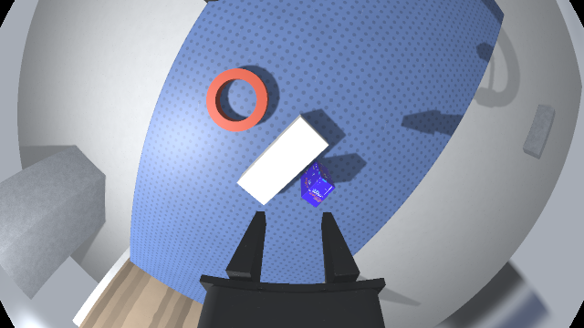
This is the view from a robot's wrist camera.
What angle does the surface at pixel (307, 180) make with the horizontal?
~90°
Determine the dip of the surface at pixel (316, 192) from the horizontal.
~0°
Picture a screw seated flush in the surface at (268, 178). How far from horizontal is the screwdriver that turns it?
~90°
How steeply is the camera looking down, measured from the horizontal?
~70°
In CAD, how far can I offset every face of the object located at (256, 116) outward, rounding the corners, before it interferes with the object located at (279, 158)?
~4.4 centimetres
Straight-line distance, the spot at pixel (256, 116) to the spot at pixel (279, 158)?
~8.4 centimetres
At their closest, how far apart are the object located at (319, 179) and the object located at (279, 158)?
~1.6 centimetres
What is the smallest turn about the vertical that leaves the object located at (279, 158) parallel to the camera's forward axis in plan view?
~42°
